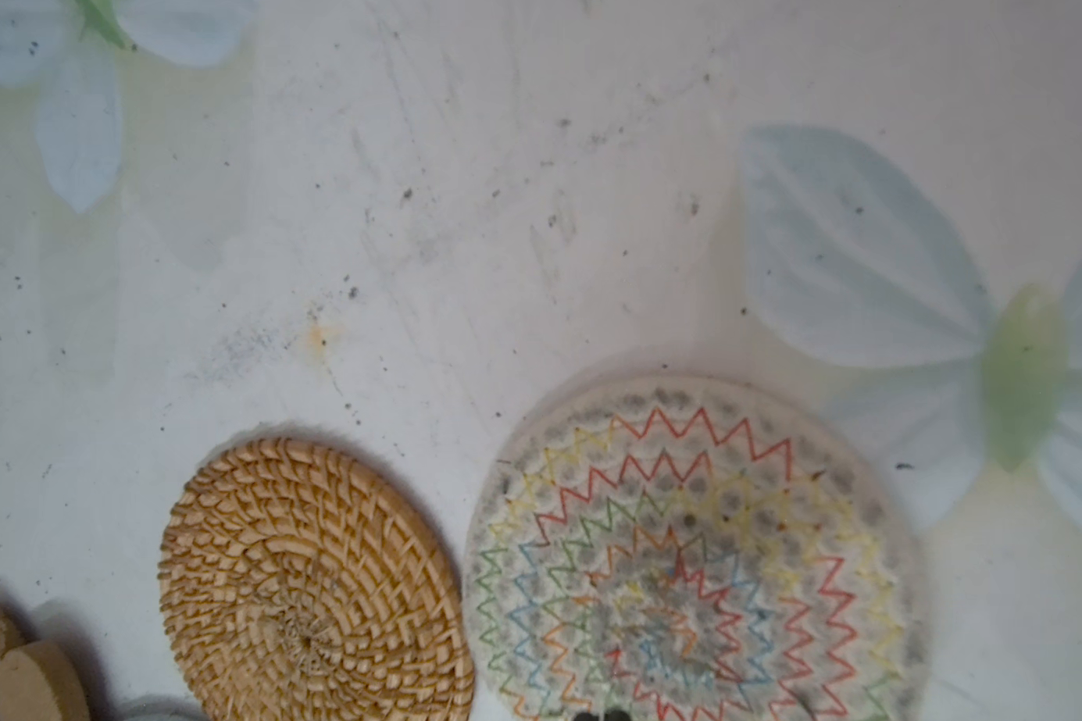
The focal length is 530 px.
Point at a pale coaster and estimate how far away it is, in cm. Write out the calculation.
Position in the image: (692, 595)
Endpoints: (487, 477), (916, 716)
Span in the image = √((916 − 487)² + (716 − 477)²) = 491 px
True span ≈ 11.3 cm
Distance from the camera = focal length × true span / span in the image = 530 × 11.3 / 491 = 12.2 cm
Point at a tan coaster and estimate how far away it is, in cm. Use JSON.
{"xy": [315, 622], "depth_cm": 15.6}
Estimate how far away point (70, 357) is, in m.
0.170
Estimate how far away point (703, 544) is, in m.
0.123
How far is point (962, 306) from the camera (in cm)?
10.2
